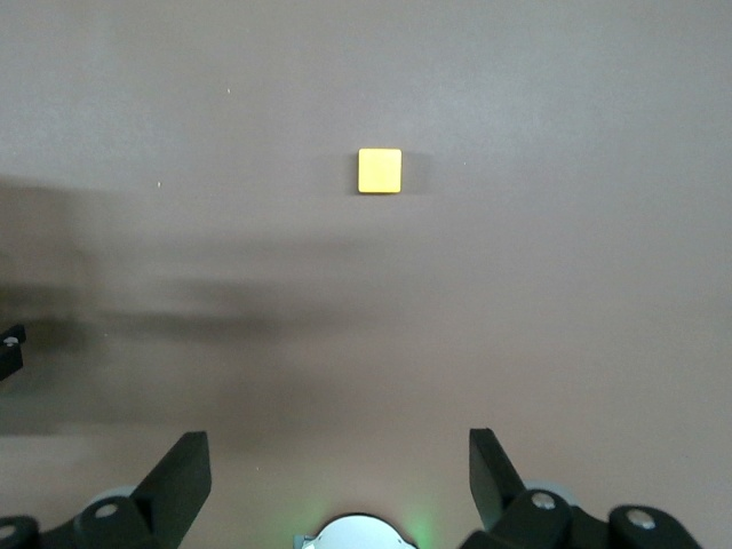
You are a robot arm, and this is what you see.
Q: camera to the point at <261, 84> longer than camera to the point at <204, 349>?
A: no
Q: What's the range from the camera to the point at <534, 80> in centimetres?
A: 53.2 cm
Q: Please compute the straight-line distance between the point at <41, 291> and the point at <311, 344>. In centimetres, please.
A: 39.8 cm
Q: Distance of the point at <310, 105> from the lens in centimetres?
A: 55.3 cm
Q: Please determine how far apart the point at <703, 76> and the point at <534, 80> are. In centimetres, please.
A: 19.7 cm
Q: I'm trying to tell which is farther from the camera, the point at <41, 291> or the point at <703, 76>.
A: the point at <41, 291>
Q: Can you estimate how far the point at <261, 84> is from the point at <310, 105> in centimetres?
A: 6.7 cm
